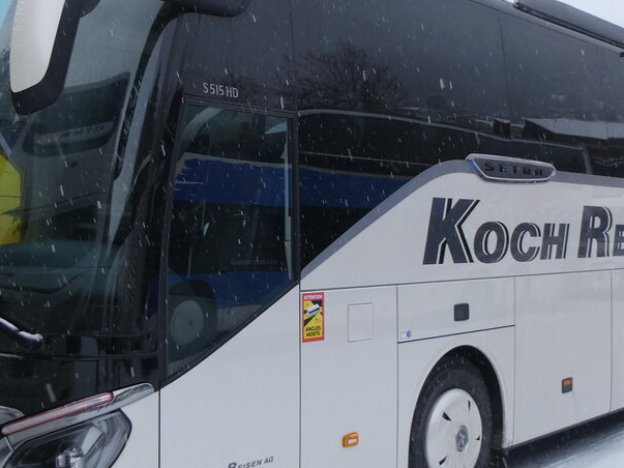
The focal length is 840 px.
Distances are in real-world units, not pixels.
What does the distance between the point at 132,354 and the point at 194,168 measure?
3.13 feet

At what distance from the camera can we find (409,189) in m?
5.40

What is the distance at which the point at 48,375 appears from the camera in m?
3.70

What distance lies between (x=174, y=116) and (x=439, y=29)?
260 centimetres

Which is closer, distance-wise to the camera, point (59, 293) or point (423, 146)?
point (59, 293)

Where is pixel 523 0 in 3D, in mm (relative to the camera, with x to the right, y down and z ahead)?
(1794, -1987, 7199)

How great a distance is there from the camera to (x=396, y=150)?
5.34 m

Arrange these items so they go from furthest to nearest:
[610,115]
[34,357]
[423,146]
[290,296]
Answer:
[610,115]
[423,146]
[290,296]
[34,357]

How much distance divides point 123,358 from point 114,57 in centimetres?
143

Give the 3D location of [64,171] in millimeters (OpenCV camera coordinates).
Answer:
(-1157, -293, 3890)

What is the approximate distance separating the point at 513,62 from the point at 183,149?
351 centimetres

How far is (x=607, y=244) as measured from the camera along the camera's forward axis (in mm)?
7656

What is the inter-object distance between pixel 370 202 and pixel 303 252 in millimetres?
665

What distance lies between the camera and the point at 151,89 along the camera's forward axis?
3939mm

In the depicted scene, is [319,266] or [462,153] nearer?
[319,266]

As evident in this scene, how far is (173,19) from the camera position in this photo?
403 centimetres

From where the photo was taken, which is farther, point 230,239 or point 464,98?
point 464,98

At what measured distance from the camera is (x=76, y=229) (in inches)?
150

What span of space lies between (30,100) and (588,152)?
5.46m

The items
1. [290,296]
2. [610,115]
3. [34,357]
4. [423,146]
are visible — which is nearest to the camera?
[34,357]

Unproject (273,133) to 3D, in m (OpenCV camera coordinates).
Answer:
(-0.21, -0.55, 4.53)

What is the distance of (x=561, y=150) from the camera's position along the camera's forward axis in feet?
22.9

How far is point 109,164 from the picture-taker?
383 centimetres
